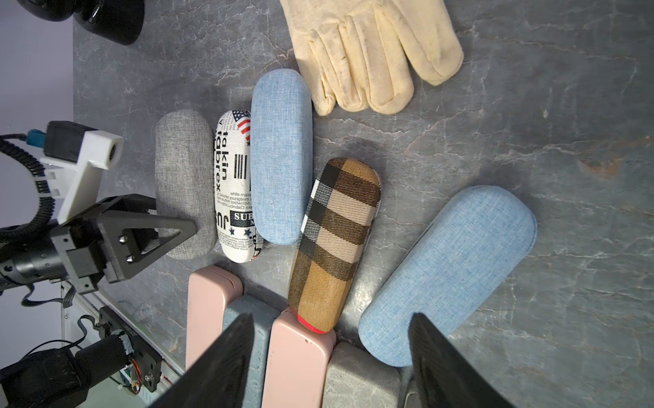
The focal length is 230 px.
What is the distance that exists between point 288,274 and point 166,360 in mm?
318

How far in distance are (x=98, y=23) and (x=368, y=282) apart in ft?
1.54

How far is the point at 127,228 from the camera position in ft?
0.73

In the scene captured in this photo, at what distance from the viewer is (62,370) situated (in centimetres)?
35.1

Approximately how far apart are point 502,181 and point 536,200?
2.5 cm

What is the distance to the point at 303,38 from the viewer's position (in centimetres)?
22.3

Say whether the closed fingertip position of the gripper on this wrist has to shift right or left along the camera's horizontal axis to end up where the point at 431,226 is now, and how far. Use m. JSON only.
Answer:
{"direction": "right", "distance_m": 0.079}

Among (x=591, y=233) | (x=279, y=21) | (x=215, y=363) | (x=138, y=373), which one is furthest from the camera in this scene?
(x=138, y=373)

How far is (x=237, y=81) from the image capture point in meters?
0.27

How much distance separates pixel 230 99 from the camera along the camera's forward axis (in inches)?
10.99

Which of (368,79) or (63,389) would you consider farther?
(63,389)

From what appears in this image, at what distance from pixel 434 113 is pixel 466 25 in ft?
0.20

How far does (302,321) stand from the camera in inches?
8.73

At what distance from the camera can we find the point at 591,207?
0.506 ft

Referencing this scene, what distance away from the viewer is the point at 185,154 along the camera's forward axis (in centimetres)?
23.8

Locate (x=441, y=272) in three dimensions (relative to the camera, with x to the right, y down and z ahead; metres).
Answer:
(0.083, 0.050, 0.167)

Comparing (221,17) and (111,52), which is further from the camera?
(111,52)

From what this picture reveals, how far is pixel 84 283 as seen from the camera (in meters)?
0.20

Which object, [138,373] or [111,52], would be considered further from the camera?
[138,373]

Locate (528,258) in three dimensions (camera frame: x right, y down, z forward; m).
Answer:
(0.150, 0.042, 0.171)

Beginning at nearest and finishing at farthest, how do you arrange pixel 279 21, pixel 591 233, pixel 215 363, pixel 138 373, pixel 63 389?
pixel 215 363, pixel 591 233, pixel 279 21, pixel 63 389, pixel 138 373

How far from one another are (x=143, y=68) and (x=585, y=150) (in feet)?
1.69

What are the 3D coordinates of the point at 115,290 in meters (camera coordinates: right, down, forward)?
(-0.411, 0.166, 0.443)

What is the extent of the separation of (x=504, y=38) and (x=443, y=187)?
107 mm

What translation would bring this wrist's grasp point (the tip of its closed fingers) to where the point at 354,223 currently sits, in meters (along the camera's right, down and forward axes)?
(0.021, -0.032, 0.090)

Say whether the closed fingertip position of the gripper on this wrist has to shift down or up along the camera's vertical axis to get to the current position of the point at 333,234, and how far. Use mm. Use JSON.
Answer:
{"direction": "up", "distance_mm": 23}

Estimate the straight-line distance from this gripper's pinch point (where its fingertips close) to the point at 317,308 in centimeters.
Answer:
12.1
